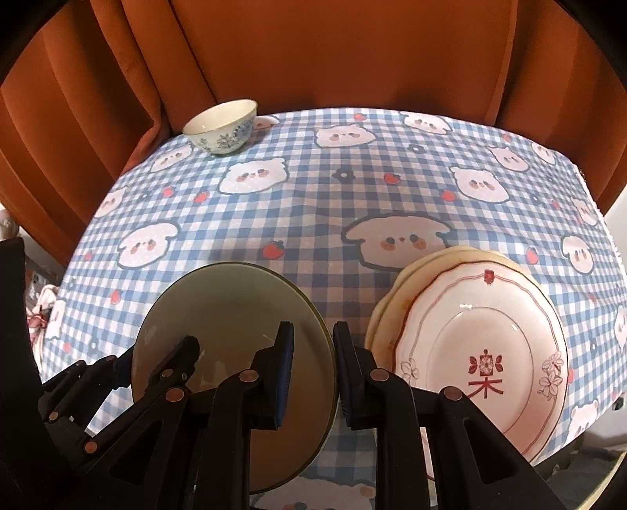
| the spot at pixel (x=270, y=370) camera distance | 8.0 centimeters |
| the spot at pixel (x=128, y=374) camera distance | 10.7 centimeters |
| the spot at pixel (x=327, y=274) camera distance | 22.7 centimeters |
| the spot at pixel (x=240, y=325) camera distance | 13.5 centimeters |
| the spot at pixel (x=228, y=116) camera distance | 34.3 centimeters |
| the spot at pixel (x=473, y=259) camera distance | 16.9 centimeters |
